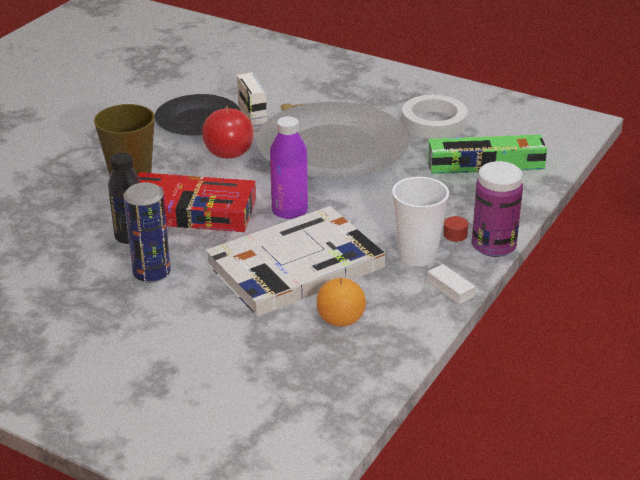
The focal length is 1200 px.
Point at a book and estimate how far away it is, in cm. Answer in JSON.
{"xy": [294, 259], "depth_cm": 164.5}
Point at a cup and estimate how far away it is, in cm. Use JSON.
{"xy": [127, 141], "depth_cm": 179.0}
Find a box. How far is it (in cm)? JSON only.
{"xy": [205, 201], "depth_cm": 174.8}
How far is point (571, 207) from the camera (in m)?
3.39
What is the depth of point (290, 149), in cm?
171.0
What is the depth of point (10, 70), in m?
2.17
